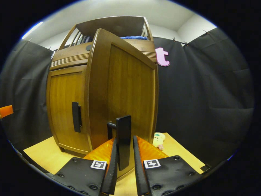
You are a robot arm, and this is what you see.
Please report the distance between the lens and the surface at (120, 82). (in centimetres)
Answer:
16.9 cm.
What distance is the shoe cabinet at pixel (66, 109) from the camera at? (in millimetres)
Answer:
288 mm.
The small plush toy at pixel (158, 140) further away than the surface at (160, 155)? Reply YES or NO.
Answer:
YES.
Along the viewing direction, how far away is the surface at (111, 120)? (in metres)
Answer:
0.148 m.
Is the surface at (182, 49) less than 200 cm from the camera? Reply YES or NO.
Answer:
YES.
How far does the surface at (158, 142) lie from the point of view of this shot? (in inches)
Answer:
20.2 in.
